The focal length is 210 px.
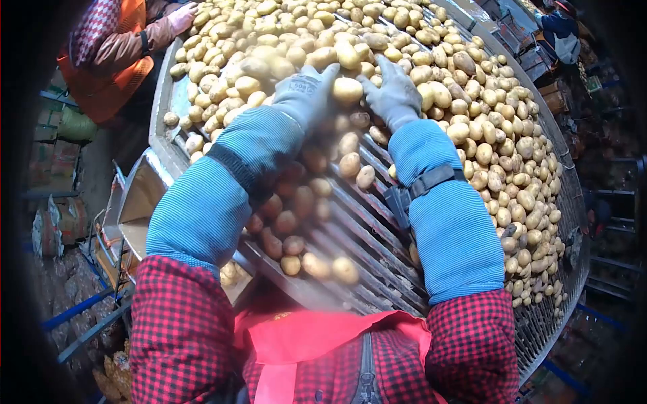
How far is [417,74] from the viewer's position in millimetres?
319

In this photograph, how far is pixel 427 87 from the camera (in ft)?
1.08

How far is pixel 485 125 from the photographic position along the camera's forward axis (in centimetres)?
34.5

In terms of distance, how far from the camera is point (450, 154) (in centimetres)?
25.0

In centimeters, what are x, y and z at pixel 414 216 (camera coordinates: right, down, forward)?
(10.8, 1.1, 26.9)

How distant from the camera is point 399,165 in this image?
0.29 meters

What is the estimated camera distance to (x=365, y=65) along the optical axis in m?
0.33

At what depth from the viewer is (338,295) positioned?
408mm

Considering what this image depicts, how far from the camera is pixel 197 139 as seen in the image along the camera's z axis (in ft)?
1.14

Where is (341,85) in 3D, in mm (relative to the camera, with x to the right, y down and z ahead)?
(11, -211, 314)

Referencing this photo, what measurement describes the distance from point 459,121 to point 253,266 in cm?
50.8

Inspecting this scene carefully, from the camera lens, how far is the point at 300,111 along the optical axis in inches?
10.81

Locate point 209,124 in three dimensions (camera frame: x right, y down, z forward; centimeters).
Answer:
(-26.2, -17.6, 35.1)
